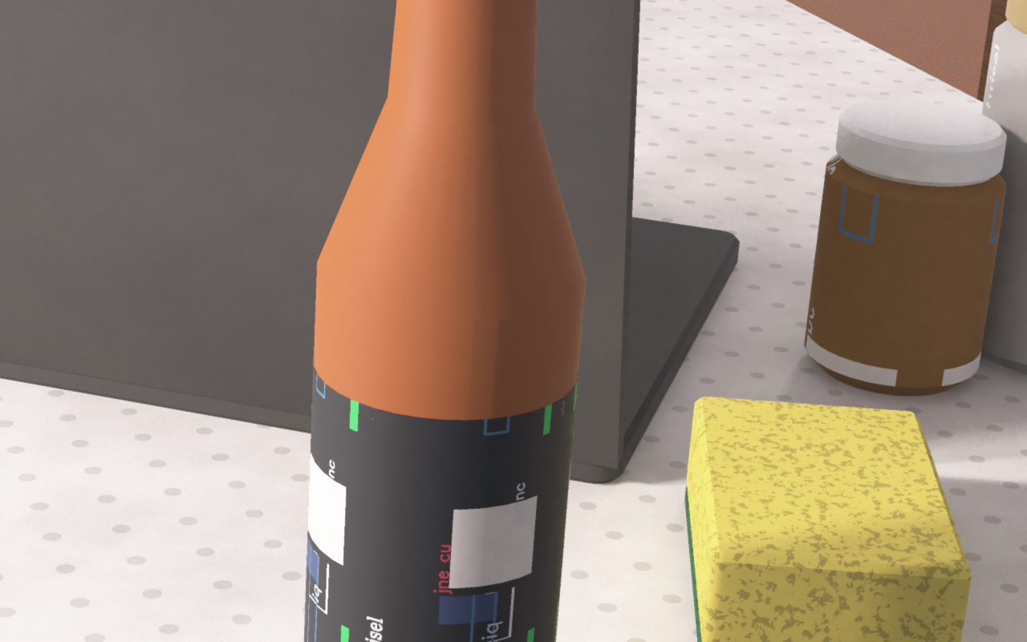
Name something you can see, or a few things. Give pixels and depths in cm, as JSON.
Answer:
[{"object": "laptop", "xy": [243, 184], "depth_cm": 68.5}]

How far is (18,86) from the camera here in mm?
688

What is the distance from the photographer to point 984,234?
0.778 m

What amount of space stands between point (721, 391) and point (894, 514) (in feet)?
0.564

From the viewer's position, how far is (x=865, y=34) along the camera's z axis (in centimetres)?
467.2

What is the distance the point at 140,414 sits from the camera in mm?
741

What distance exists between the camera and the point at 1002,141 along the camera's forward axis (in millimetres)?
776

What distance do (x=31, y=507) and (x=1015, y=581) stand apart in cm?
29.9

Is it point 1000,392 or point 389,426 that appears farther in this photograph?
point 1000,392

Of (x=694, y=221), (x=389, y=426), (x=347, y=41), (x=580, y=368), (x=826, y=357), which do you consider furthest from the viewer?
(x=694, y=221)

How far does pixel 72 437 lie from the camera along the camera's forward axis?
0.721 metres

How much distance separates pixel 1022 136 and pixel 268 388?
0.938 ft

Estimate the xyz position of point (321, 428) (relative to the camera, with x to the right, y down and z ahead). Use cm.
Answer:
(-4.3, 2.4, 49.4)

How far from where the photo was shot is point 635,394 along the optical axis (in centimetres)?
75.3

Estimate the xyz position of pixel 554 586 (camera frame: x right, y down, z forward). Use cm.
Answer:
(0.9, 6.1, 51.1)

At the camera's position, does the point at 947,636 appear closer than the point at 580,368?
Yes

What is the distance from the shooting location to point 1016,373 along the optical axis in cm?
82.5

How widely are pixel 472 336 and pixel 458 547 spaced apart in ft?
0.165
